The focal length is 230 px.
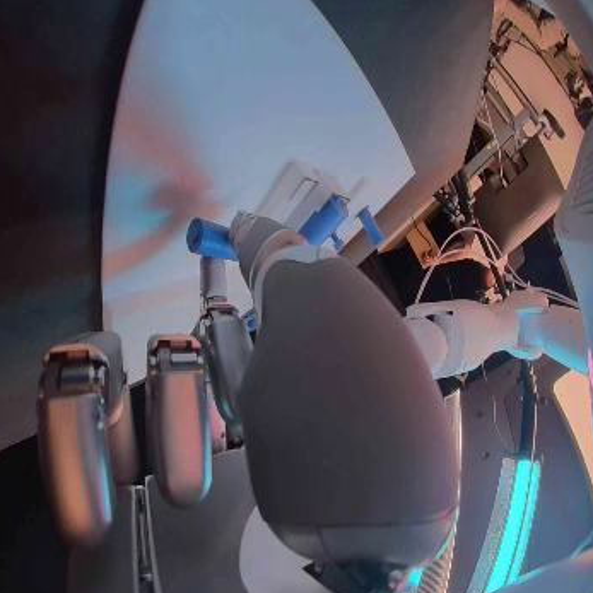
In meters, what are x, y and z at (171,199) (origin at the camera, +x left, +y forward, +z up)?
(0.064, 0.105, 0.042)

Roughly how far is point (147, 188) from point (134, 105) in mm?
36

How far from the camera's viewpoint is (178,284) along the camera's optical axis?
169mm

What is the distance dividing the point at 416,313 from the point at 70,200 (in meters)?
0.443

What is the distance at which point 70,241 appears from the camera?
7.8 centimetres

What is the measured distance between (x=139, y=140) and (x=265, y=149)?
71 millimetres

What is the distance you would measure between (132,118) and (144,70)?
1.6cm

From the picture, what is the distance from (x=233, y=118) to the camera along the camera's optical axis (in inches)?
3.68

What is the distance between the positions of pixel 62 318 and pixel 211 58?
155mm

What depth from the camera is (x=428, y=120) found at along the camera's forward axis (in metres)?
0.220

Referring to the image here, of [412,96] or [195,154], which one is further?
[412,96]

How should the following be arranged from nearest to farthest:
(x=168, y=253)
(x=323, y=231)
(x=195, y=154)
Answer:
1. (x=195, y=154)
2. (x=168, y=253)
3. (x=323, y=231)

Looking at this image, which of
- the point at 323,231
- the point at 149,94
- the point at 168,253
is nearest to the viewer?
the point at 149,94

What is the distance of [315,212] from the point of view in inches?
7.17

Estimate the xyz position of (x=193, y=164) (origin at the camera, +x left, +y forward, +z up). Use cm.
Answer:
(4.9, 9.9, 5.3)

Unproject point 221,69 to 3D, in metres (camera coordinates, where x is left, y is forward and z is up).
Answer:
(0.027, 0.072, 0.073)

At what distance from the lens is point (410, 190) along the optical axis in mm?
420

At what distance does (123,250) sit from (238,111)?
0.280ft

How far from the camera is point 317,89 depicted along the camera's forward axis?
4.28 inches

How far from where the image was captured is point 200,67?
6.6cm

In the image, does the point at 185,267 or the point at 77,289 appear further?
the point at 185,267

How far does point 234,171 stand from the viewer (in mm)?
121
